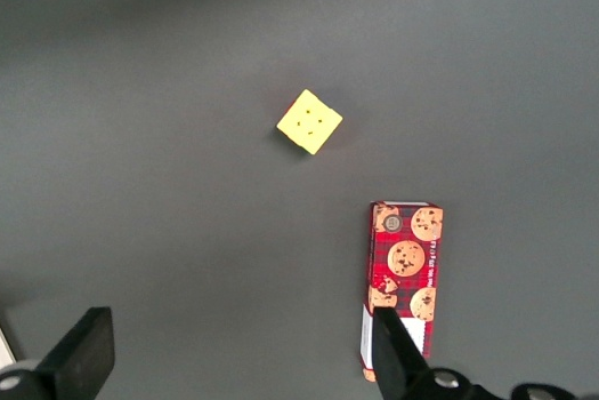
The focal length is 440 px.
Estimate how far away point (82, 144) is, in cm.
57.0
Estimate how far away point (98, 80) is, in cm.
55.9
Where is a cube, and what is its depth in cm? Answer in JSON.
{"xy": [309, 121], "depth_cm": 51.7}
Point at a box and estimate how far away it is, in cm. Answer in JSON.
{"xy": [402, 286], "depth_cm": 56.5}
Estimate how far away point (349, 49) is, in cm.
56.1
